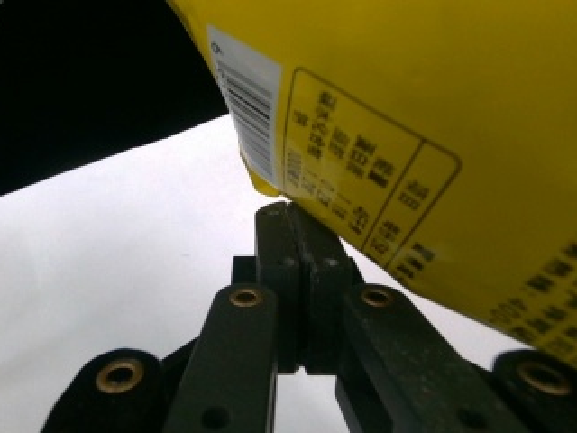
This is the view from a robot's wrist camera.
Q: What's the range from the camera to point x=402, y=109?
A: 0.069 meters
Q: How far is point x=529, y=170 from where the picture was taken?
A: 0.062 meters
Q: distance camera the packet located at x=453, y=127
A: 0.057 meters
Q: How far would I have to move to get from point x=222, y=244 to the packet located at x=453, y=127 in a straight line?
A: 0.246 meters
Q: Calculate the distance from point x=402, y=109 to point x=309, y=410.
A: 0.172 meters
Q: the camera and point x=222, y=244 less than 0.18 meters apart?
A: no
